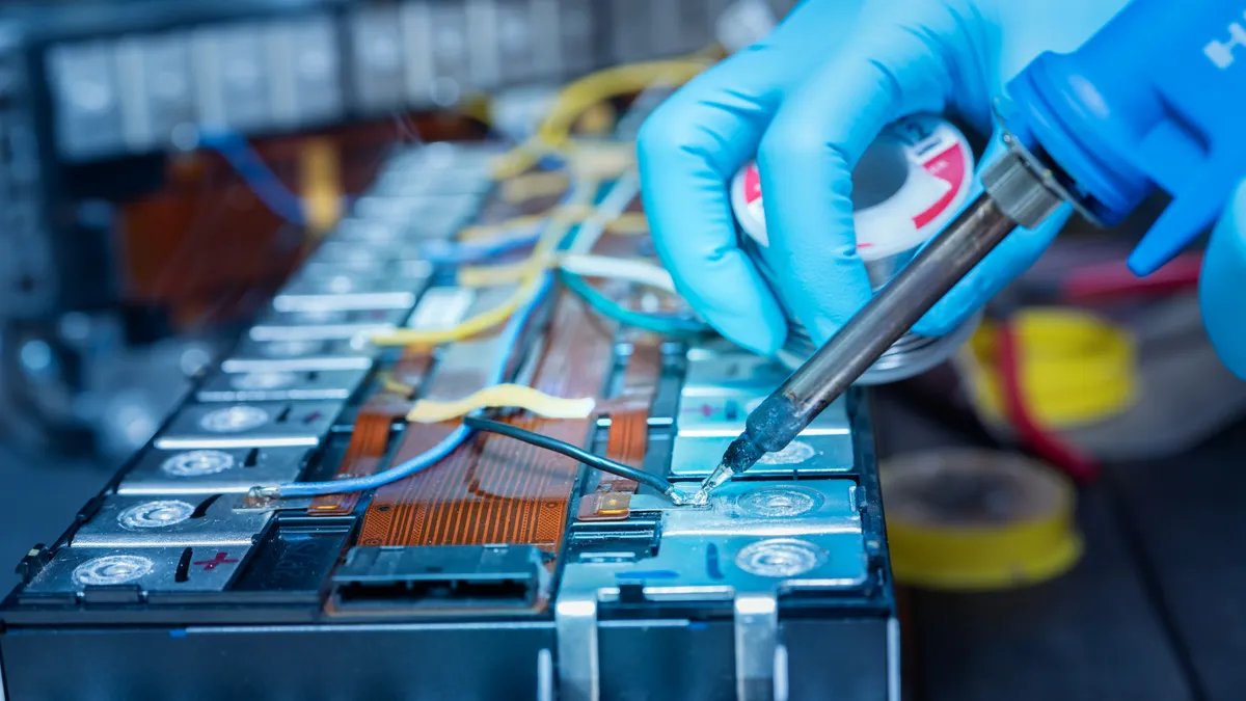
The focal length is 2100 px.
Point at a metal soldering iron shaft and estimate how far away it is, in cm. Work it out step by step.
Position in the image: (866, 335)
Edge pixels: (699, 495), (998, 209)
Size in pixels = sqrt((998 - 699)^2 + (495 - 209)^2) = 414 px
Physical size: about 7.3 cm
Depth = focal length * physical size / size in pixels = 2100 * 7.3 / 414 = 37.0 cm
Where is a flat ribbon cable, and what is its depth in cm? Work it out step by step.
Position in the image: (500, 463)
Edge pixels: (418, 543), (611, 330)
Size in pixels = sqrt((611 - 418)^2 + (543 - 330)^2) = 287 px
Physical size: about 5.3 cm
Depth = focal length * physical size / size in pixels = 2100 * 5.3 / 287 = 38.8 cm
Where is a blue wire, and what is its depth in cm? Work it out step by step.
Position in the image: (444, 441)
Edge pixels: (280, 494), (552, 287)
Size in pixels = sqrt((552 - 280)^2 + (494 - 287)^2) = 342 px
Physical size: about 6.5 cm
Depth = focal length * physical size / size in pixels = 2100 * 6.5 / 342 = 39.9 cm
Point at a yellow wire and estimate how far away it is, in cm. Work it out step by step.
Position in the image: (588, 98)
Edge pixels: (493, 165), (703, 57)
Size in pixels = sqrt((703 - 493)^2 + (165 - 57)^2) = 236 px
Physical size: about 7.6 cm
Depth = focal length * physical size / size in pixels = 2100 * 7.6 / 236 = 67.6 cm
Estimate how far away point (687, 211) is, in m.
0.42
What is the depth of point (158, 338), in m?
0.67
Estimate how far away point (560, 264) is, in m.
0.48
